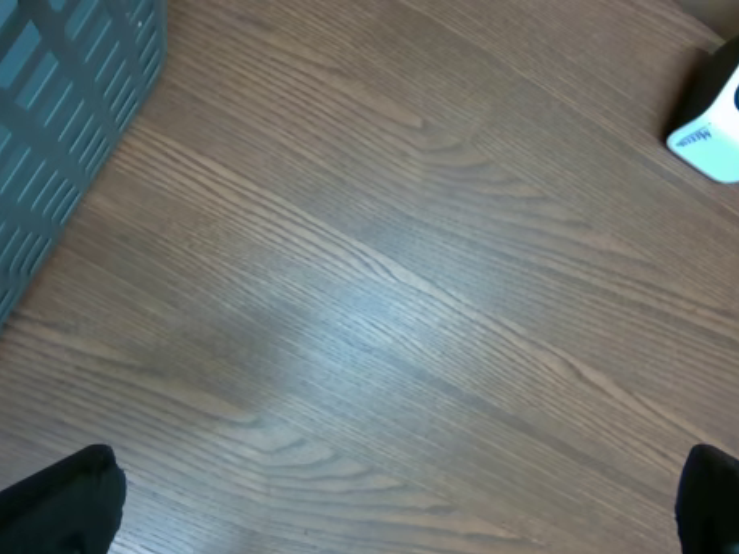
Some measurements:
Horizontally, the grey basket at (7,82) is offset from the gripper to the left.
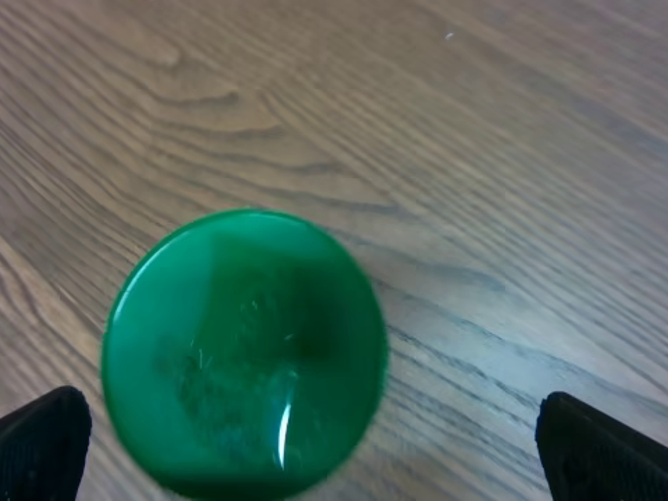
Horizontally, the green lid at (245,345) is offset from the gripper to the left.
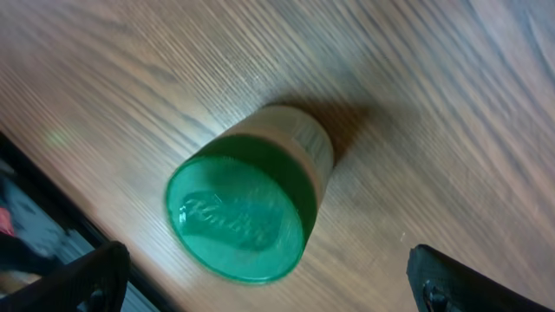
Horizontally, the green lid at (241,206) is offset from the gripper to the left.
